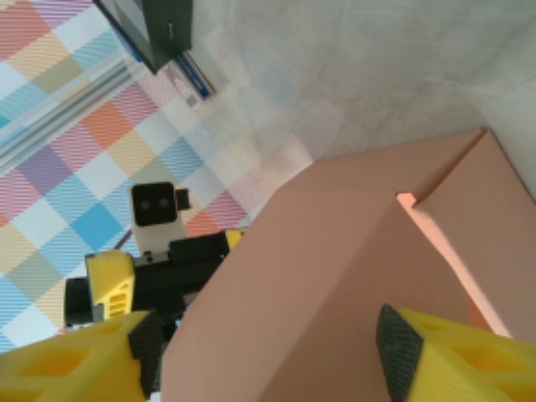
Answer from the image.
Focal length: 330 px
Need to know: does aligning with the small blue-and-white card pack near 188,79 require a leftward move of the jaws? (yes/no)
Yes.
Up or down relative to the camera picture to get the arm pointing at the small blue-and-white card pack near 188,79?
up
